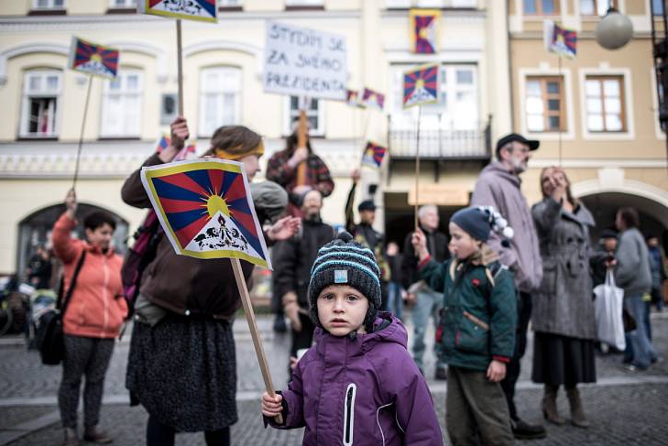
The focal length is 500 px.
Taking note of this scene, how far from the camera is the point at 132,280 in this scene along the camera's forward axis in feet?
8.62

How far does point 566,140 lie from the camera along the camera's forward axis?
522 inches

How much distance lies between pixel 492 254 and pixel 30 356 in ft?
27.0

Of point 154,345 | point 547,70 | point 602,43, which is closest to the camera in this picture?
point 154,345

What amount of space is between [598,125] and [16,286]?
49.4 ft

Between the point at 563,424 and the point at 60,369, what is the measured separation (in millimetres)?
6320

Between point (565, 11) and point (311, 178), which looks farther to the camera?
point (565, 11)

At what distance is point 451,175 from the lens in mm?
13733

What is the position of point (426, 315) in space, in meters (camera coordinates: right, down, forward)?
(1.08, 1.08, 5.87)

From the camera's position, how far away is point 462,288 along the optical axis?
118 inches

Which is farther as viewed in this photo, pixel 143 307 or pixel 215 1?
pixel 215 1

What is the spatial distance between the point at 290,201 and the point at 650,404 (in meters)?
3.60

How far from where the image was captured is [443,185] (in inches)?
539

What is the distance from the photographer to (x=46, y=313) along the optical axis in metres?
3.98

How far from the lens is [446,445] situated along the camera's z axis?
348 cm

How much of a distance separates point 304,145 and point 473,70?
1041cm

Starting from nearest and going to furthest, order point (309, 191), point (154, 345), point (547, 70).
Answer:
point (154, 345) < point (309, 191) < point (547, 70)

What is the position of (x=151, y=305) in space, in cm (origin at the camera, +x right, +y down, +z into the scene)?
(-86, 39, 242)

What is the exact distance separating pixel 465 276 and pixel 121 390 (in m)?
4.34

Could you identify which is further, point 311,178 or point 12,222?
point 12,222

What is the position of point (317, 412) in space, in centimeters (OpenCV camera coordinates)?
(-6, 66, 176)

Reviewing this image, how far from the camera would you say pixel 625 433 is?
355 centimetres

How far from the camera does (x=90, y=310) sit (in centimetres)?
398
